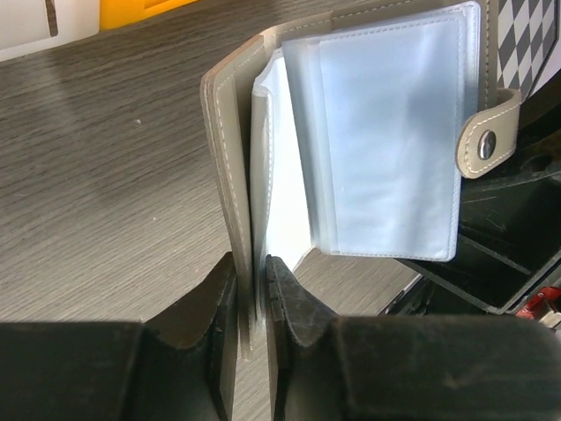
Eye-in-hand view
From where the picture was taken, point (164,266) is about 22.0 cm away.
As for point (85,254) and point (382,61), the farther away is point (85,254).
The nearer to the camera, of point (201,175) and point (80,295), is point (80,295).
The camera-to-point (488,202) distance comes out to 15.6 cm.
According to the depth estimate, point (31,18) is 11.0 cm from the camera.
